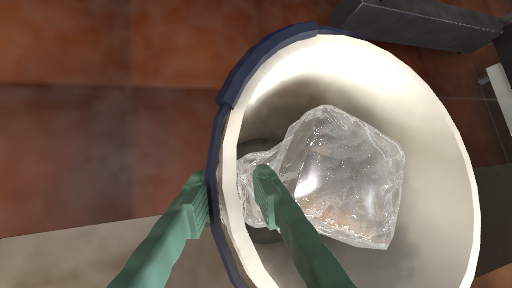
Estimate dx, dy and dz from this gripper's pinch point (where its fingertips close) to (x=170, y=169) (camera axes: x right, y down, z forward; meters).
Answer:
(-0.134, 0.012, 0.226)

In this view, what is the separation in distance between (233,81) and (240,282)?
0.14 metres

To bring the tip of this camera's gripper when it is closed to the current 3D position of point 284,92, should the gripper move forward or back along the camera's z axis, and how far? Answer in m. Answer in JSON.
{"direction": "forward", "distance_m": 0.125}

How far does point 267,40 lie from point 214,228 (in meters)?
0.15

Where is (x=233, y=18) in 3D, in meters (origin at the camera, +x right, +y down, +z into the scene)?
(-0.052, -0.291, 0.524)

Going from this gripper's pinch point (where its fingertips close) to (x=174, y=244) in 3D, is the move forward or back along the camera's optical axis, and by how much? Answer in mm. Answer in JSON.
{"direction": "back", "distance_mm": 56}

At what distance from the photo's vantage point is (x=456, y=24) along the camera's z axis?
60.2cm

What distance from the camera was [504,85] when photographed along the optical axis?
2.438ft

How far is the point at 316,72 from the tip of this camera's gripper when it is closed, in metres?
0.18

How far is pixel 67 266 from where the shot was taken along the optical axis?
1.057ft

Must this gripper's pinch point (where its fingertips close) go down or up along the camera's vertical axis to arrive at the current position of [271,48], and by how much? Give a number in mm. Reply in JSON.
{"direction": "up", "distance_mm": 112}

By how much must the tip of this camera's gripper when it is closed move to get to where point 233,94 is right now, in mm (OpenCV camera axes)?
(1, -70, -7)

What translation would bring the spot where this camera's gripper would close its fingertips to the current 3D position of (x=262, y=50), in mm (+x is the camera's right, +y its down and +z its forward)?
(22, -108, 8)

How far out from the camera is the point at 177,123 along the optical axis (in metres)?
0.42

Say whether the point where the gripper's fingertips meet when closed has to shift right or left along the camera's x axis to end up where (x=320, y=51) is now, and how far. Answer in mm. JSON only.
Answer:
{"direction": "right", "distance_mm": 83}

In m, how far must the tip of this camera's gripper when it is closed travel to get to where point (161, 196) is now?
0.26

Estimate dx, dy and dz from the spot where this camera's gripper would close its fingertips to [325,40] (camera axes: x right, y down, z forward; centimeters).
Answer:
(8.5, -13.5, 4.9)

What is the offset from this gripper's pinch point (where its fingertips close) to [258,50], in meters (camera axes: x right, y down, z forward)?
(0.019, -0.108, 0.006)

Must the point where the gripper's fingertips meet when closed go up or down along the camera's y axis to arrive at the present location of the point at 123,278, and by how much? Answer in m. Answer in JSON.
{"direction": "down", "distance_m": 0.019}
